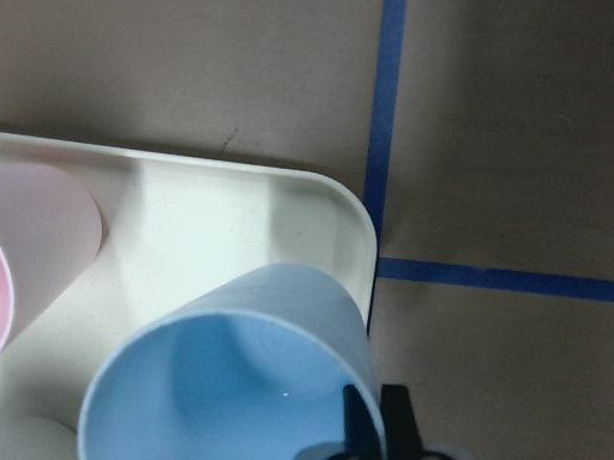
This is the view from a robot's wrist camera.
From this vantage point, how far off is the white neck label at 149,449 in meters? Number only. white neck label not visible
